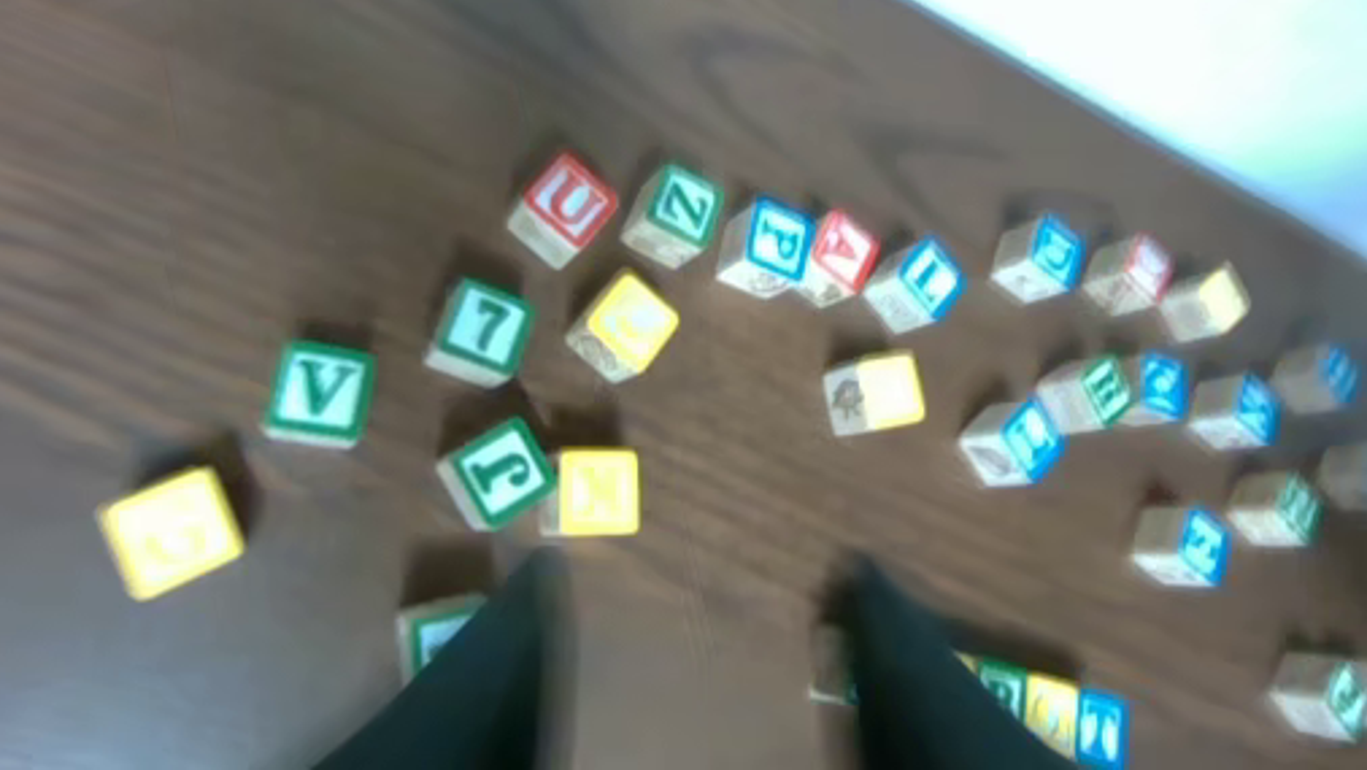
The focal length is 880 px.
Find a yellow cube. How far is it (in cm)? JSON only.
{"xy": [174, 536], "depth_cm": 26.8}
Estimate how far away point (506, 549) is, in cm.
33.7
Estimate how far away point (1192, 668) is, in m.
0.467
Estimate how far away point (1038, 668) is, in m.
0.426
